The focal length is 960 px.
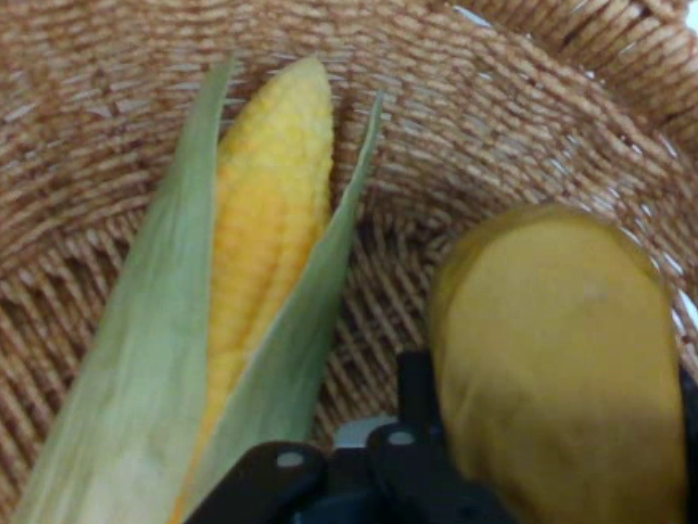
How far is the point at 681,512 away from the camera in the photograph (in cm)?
15.1

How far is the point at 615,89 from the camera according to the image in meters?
0.195

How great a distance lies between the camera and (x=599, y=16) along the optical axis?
18.2 cm

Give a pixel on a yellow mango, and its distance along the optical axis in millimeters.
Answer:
(555, 375), 157 millimeters

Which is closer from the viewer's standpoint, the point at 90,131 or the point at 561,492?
the point at 561,492

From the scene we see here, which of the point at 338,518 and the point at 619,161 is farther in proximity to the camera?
the point at 619,161

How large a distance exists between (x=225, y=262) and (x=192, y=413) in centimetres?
3.2

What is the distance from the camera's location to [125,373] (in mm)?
187

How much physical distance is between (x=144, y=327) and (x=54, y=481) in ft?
0.110

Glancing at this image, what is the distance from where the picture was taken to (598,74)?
195mm

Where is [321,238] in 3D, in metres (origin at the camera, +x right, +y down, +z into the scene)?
(-0.006, -0.005, 0.201)

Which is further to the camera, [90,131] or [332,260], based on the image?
[90,131]

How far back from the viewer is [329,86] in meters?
0.222

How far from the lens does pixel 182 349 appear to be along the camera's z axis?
187 mm

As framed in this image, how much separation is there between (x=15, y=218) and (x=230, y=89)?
2.35 inches

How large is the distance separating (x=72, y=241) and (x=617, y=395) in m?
0.139

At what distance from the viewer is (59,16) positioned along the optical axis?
0.661ft

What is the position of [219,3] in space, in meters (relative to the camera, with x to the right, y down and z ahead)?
(-0.027, -0.054, 0.206)

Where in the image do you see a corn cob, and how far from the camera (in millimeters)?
(258, 214), 200 millimeters
